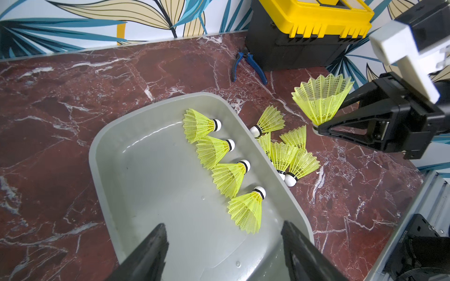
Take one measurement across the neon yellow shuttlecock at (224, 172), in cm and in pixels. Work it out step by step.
Actual size ≈ 5.9 cm
Edge pixels: (213, 167), (242, 181)
Apparent size = √((242 - 213)² + (181 - 167)²) = 32 px
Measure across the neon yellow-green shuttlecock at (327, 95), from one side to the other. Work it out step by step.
Actual size ≈ 5.3 cm
Edge pixels: (314, 79), (338, 109)
Apparent size = √((338 - 314)² + (109 - 79)²) = 38 px
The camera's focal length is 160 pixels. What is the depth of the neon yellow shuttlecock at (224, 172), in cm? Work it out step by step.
Depth = focal length × actual size / apparent size = 160 × 5.9 / 32 = 29.5 cm
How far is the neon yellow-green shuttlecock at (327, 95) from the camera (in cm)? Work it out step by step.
Depth = focal length × actual size / apparent size = 160 × 5.3 / 38 = 22.3 cm
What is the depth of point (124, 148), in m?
0.297
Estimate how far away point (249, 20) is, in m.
0.607
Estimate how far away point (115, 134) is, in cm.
26.7
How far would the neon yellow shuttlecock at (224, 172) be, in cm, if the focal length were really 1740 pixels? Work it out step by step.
Depth = focal length × actual size / apparent size = 1740 × 5.9 / 32 = 320.8 cm
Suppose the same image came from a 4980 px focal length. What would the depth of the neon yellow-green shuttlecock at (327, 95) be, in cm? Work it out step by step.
Depth = focal length × actual size / apparent size = 4980 × 5.3 / 38 = 694.6 cm
